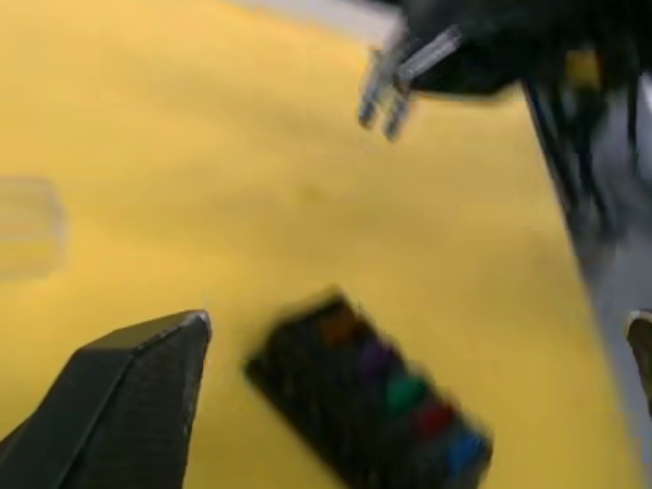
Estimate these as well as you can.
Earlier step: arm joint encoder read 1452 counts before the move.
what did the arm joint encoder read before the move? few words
1452 counts
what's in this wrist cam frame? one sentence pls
A blurry view of a yellow tabletop with a black block-like object carrying a row of coloured spots, a clear item at the left edge, dark gripper fingers in the foreground and another black robot gripper at the top right.
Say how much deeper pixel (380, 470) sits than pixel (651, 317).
roughly 124 millimetres
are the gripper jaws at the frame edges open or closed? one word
open
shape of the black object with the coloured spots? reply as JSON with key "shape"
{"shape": "rectangular"}
